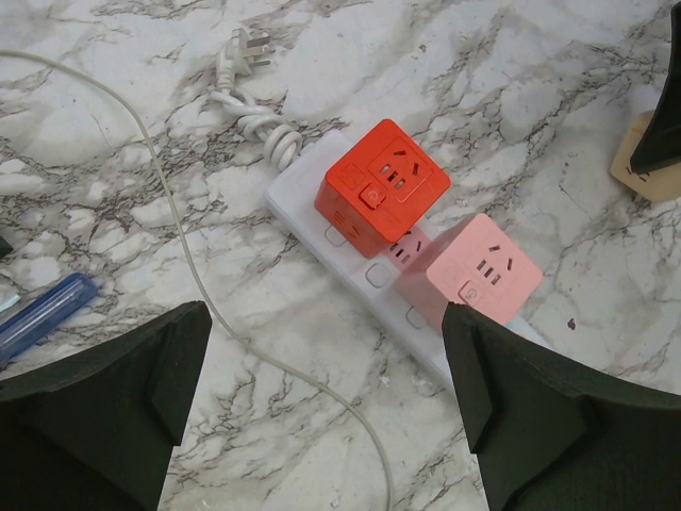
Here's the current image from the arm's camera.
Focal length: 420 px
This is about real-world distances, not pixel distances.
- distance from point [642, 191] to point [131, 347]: 43 cm
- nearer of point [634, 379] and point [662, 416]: point [662, 416]
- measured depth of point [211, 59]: 34 cm
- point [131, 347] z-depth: 10 cm
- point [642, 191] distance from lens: 37 cm
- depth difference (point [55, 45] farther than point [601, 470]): 26 cm
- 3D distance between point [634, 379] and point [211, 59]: 45 cm
